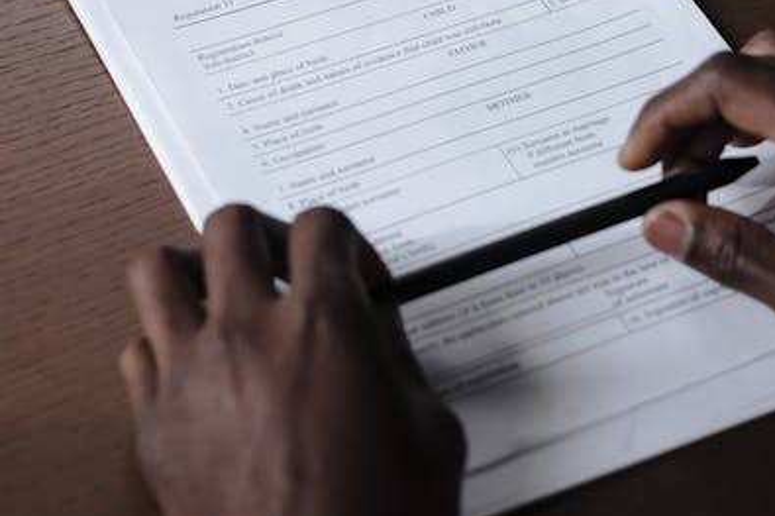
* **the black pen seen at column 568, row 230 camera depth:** 1.01 m
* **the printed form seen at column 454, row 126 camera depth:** 1.07 m
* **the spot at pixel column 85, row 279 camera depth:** 1.02 m
